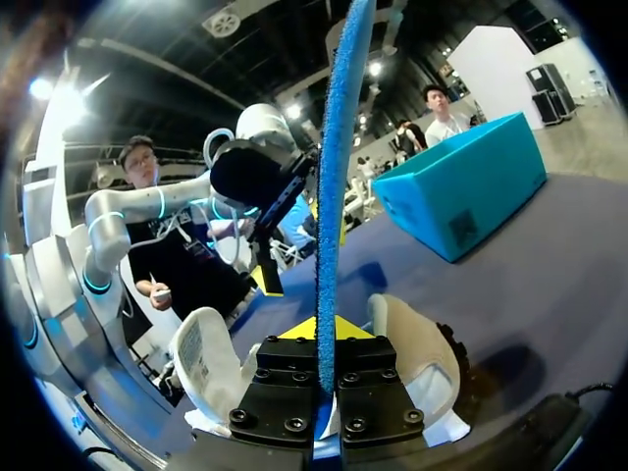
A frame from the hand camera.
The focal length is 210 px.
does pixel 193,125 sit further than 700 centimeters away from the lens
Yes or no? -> no
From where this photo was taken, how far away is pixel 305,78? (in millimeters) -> 4921
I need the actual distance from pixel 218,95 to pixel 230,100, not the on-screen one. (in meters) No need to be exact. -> 0.46
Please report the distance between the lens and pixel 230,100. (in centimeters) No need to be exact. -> 432
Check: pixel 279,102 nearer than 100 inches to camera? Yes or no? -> no
